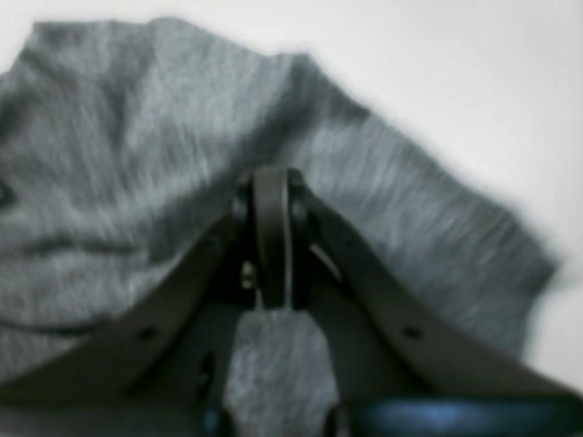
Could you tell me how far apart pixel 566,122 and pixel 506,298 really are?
87 millimetres
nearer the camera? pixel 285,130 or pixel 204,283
pixel 204,283
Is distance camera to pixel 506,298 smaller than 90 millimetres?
no
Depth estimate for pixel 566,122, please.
154 millimetres
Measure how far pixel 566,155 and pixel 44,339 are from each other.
245 millimetres
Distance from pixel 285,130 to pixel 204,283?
105 millimetres
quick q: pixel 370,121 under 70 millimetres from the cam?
no
